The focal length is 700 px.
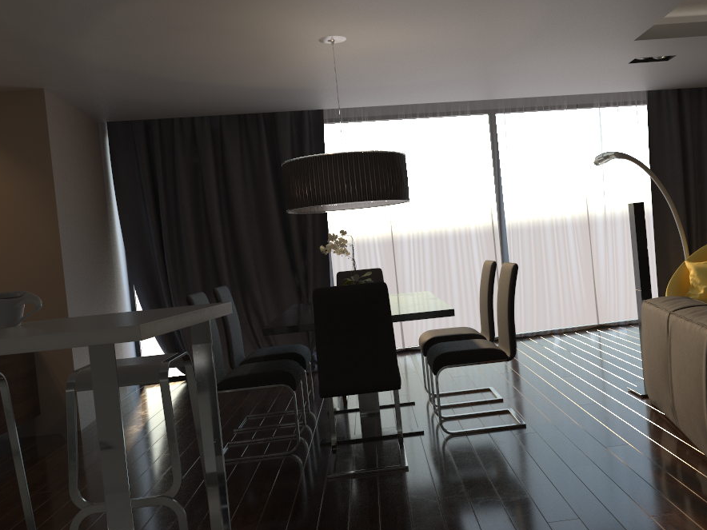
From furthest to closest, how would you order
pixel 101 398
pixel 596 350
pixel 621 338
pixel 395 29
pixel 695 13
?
pixel 621 338 > pixel 596 350 > pixel 695 13 > pixel 395 29 > pixel 101 398

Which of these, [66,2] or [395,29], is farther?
[395,29]

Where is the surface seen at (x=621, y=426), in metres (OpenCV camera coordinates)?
(1.51, 0.91, 3.83)

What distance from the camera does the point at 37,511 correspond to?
3.68 m

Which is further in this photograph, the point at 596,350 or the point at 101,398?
the point at 596,350

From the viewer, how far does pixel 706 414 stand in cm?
291

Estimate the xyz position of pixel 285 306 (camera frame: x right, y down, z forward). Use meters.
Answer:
(-0.66, 0.41, 7.12)

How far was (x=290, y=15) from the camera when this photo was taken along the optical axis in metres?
4.08

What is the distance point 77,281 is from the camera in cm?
568

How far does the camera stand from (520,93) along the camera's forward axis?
22.1ft

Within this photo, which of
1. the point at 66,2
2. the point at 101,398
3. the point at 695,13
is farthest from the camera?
the point at 695,13

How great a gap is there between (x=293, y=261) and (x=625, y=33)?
386 cm

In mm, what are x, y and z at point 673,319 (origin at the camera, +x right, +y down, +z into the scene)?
(1632, 280, 3445)

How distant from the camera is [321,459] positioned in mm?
3943

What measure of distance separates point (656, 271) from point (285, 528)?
5976mm

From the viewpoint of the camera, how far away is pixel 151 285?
7.09 m

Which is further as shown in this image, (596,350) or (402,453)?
(596,350)

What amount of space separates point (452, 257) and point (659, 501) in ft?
15.7

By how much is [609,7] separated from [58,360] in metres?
4.54

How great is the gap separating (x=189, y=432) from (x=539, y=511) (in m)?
2.85

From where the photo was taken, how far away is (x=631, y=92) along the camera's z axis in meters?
7.54

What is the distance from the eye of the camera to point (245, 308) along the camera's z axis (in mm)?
7090

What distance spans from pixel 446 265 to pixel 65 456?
408 cm
